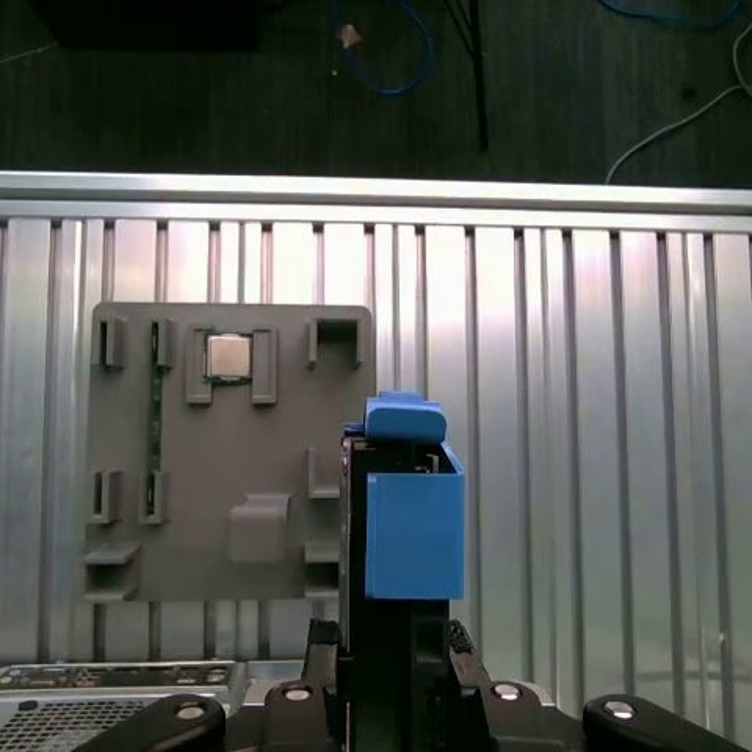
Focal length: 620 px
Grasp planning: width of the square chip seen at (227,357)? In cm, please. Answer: Maybe 3.2 centimetres.
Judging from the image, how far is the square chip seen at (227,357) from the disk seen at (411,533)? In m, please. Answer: About 0.348 metres apart.
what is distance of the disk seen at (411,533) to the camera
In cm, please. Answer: Close to 11.9 centimetres.
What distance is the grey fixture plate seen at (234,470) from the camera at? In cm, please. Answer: Somewhere near 45.1 centimetres.
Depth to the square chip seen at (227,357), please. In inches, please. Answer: Depth: 17.7 inches.
